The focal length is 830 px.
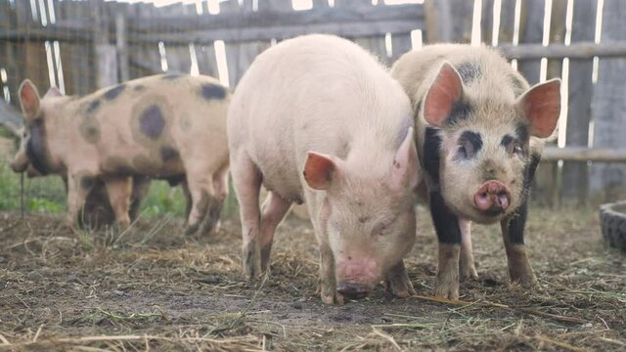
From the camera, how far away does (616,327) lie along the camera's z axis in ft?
11.2

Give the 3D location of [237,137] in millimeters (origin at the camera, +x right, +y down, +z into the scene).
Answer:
(-453, -231, 4953)

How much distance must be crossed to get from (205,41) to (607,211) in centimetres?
521

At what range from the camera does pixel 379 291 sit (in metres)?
4.34

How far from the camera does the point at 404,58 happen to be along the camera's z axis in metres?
5.18

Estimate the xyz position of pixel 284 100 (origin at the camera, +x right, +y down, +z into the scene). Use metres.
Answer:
(-0.15, -0.40, 4.36)

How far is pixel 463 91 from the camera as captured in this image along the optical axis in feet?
12.9

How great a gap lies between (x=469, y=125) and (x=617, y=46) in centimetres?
507

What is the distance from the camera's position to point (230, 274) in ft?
16.1

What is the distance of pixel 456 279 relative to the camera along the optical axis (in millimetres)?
4094

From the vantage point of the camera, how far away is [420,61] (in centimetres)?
485

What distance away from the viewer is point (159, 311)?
3557 millimetres

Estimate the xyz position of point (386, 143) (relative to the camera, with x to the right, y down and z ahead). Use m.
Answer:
(0.34, -0.15, 3.80)

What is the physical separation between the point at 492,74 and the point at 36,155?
4.71m

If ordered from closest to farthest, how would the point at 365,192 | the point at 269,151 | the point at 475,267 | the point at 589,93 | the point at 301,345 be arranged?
the point at 301,345, the point at 365,192, the point at 269,151, the point at 475,267, the point at 589,93

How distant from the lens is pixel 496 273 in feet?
16.7

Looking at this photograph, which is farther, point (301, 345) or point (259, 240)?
point (259, 240)

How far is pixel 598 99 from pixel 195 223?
467cm

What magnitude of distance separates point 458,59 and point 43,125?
439cm

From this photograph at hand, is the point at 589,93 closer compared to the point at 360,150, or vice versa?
the point at 360,150

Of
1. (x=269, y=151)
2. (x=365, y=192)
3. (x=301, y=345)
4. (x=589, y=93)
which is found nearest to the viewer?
(x=301, y=345)

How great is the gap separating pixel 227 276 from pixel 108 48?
5.38 metres

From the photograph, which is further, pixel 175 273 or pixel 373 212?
pixel 175 273
